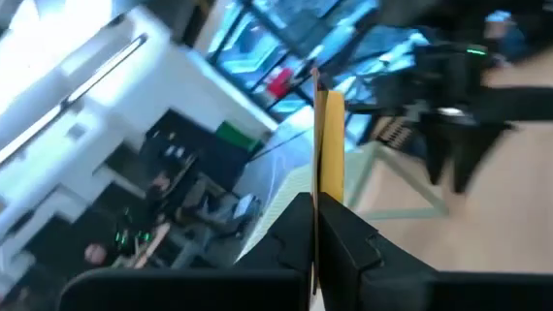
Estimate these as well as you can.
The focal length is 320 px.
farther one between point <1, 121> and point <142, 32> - point <142, 32>
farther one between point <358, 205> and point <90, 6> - point <90, 6>
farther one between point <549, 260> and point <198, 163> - point <198, 163>
